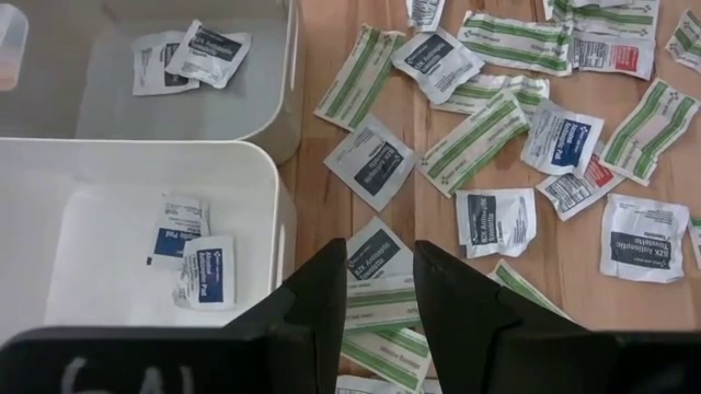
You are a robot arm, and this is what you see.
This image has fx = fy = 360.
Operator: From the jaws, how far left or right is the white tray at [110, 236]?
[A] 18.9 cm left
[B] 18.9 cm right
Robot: A
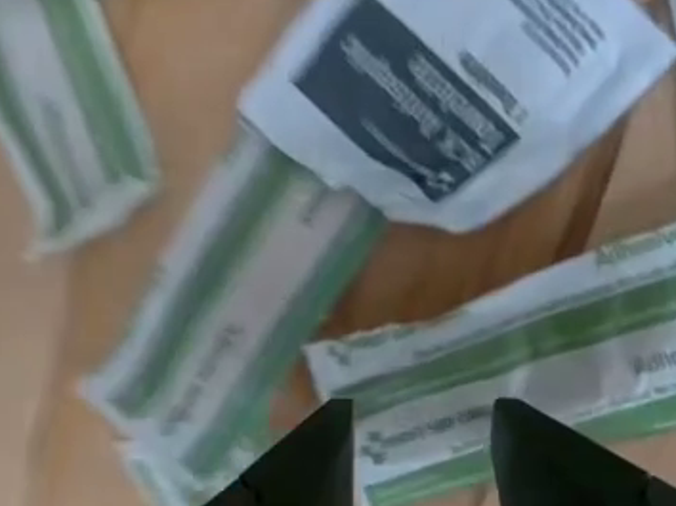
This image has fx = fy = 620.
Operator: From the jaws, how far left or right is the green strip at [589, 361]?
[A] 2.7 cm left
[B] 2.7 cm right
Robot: B
